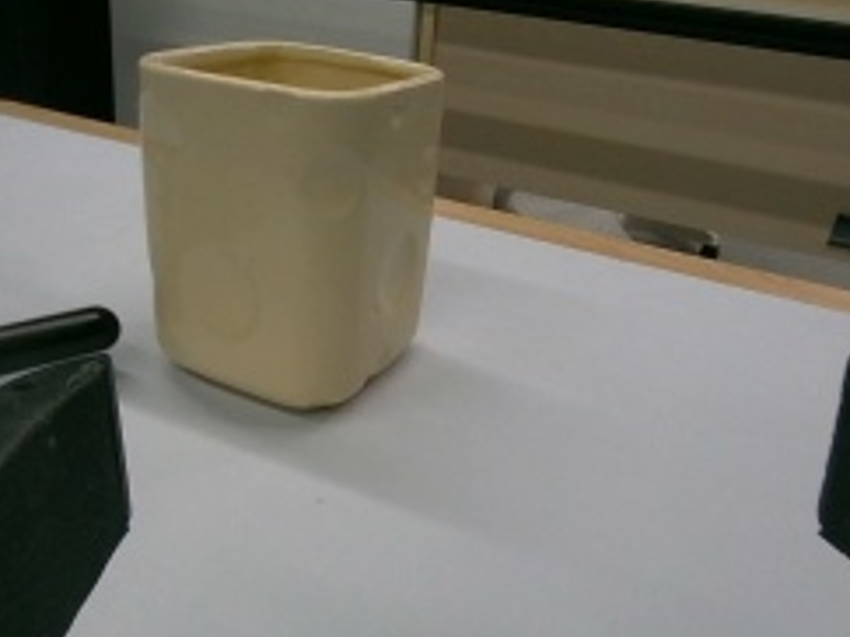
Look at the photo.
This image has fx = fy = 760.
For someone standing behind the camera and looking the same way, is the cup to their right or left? Left
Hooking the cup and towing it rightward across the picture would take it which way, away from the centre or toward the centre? Toward the centre
